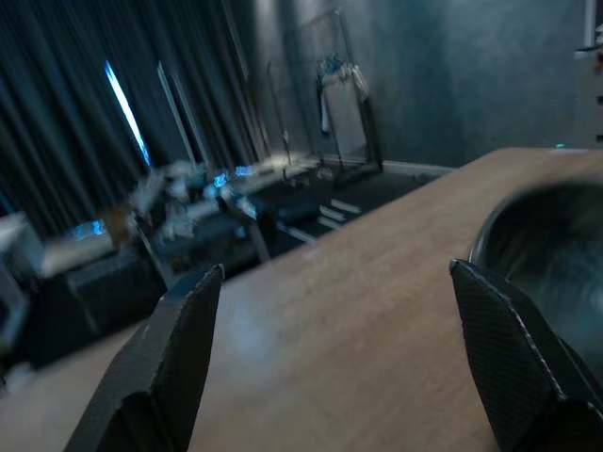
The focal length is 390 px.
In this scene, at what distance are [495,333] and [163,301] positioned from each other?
0.073 meters

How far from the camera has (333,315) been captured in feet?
1.310

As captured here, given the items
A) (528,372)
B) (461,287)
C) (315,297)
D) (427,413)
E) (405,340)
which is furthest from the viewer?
(315,297)

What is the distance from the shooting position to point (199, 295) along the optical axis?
3.47 inches

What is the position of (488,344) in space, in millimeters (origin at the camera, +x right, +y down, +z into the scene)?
(41, 27, 86)

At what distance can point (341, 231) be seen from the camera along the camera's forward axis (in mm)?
593

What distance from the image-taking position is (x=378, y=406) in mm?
283

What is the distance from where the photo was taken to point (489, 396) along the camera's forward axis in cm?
8.5

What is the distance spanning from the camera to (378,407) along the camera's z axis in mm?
282

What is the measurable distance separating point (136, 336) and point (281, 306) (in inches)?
14.69

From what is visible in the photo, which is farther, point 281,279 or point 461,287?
point 281,279

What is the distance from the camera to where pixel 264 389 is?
0.328 m

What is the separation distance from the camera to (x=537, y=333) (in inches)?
2.87

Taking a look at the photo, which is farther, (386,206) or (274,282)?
(386,206)

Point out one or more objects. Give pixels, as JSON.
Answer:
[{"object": "bowl", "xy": [541, 236]}]

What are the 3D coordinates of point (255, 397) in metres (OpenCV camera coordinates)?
(-0.041, 0.145, 0.322)

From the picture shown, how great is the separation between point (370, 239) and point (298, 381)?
0.839 ft

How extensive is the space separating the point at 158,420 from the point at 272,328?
0.351 meters
